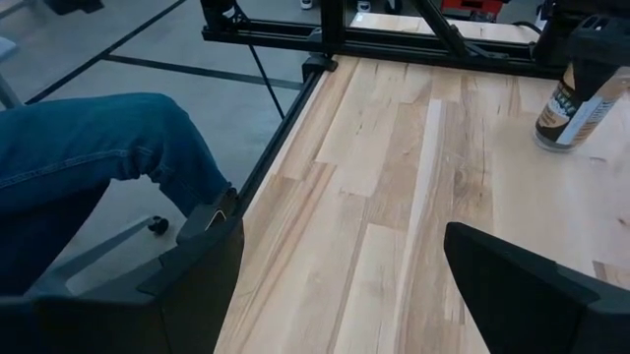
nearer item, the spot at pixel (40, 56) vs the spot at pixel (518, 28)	spot at pixel (518, 28)
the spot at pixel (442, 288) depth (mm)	306
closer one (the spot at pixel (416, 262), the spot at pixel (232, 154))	spot at pixel (416, 262)
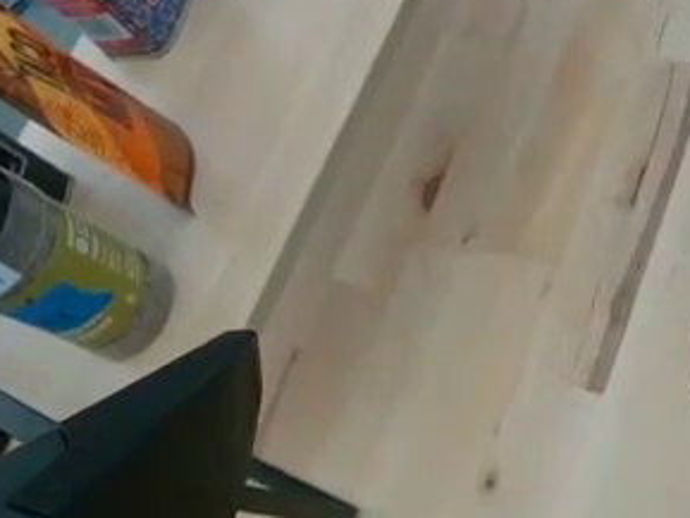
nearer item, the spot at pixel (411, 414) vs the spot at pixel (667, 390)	spot at pixel (667, 390)
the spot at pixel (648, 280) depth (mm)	384
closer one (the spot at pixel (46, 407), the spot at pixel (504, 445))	spot at pixel (46, 407)
